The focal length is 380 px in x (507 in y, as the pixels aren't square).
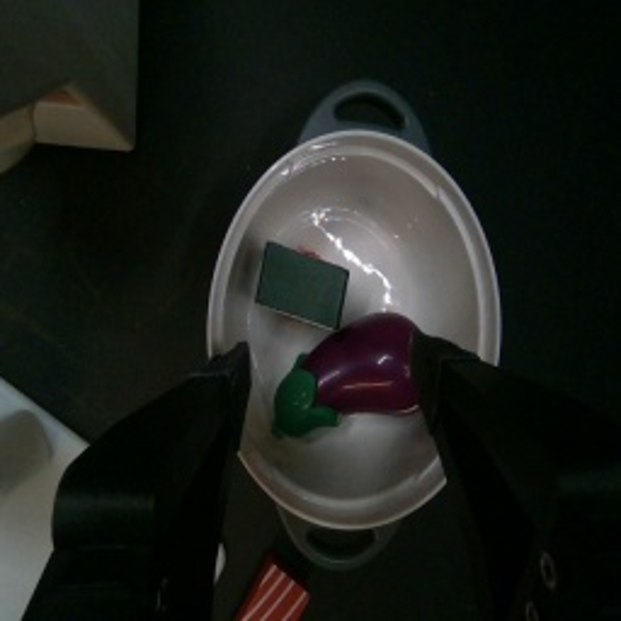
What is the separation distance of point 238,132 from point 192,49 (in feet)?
0.119

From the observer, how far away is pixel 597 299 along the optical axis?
0.675ft

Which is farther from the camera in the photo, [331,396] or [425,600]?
[425,600]

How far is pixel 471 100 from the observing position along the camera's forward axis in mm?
195

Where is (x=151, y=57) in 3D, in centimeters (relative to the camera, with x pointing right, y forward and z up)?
(-7.6, 17.9, 8.9)

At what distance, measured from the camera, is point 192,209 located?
18.2cm

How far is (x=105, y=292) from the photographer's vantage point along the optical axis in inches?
7.05

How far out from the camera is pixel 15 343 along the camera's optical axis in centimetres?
17.5

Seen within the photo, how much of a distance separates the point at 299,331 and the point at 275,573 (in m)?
0.092

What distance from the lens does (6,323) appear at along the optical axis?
0.573 ft

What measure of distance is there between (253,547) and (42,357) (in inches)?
4.80

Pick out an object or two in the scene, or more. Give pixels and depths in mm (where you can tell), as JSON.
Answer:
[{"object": "sushi", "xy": [302, 282]}, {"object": "pot", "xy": [462, 243]}, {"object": "purple eggplant", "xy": [369, 360], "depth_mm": 154}]

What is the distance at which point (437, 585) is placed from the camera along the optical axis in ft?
0.659

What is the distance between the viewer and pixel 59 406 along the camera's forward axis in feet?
0.583

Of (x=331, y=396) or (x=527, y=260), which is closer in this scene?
(x=331, y=396)

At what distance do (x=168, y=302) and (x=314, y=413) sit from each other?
83mm

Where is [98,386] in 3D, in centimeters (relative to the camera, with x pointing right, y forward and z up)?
(-10.2, 17.9, -2.8)
